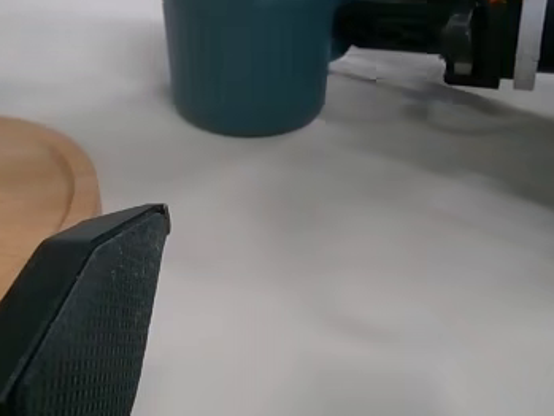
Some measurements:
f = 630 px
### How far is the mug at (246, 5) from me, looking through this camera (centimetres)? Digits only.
24.2

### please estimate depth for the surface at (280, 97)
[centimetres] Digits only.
27.2

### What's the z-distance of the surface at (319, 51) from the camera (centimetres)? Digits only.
27.3

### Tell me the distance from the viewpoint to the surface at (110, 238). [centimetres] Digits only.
8.2

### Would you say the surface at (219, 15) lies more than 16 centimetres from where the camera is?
yes

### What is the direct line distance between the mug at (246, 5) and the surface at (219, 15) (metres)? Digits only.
0.012

